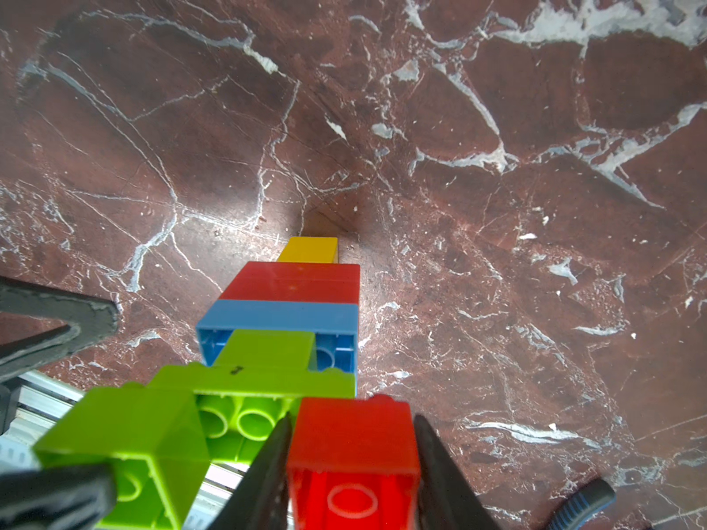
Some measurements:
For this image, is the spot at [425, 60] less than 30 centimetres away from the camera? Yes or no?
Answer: Yes.
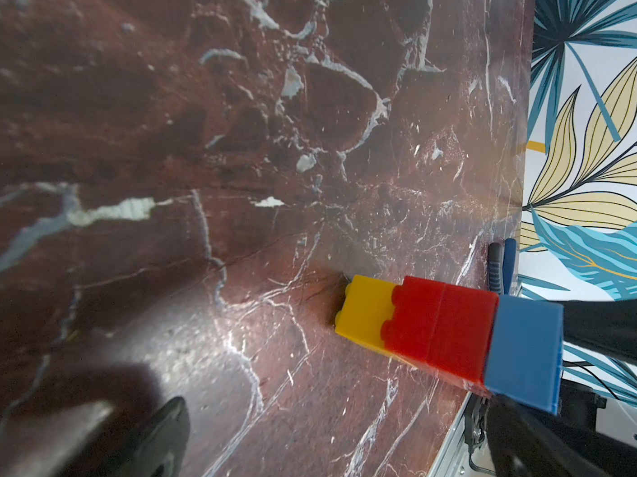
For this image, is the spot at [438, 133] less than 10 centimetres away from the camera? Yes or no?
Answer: No.
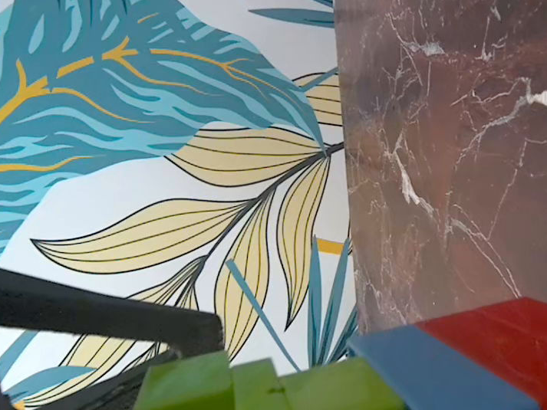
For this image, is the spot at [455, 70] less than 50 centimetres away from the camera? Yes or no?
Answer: Yes.
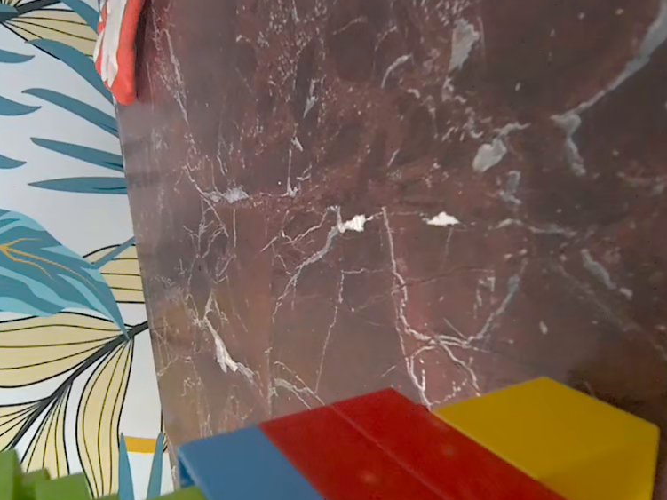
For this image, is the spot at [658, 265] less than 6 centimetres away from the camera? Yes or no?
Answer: No.
